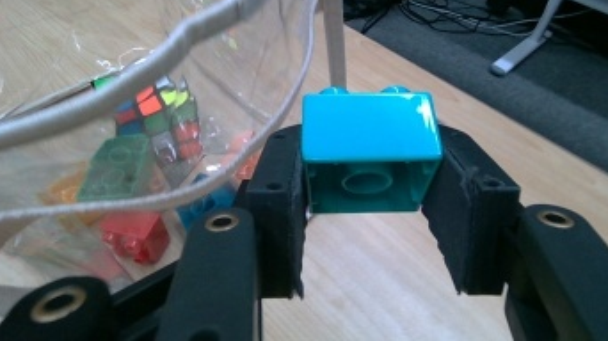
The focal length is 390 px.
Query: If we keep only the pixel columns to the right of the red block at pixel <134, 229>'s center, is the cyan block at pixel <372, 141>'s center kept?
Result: yes
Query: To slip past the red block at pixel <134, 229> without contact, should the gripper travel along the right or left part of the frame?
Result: right
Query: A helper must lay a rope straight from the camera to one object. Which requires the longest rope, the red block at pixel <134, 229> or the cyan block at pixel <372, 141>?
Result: the red block
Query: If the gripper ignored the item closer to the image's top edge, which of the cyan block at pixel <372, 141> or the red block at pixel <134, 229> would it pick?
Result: the red block
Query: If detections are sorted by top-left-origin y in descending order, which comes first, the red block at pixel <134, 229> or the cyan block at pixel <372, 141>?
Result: the red block
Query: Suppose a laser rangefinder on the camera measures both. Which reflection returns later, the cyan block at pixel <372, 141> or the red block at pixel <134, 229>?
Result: the red block
